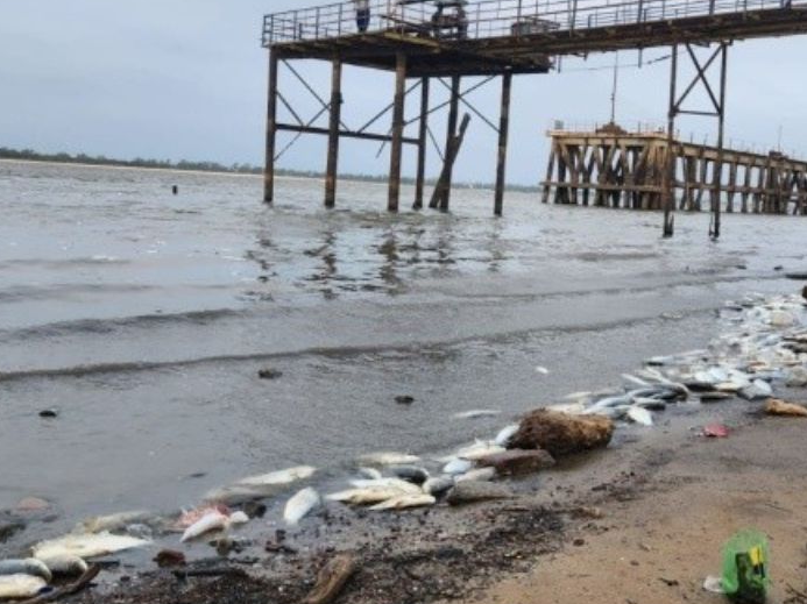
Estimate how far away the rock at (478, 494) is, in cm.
543.0
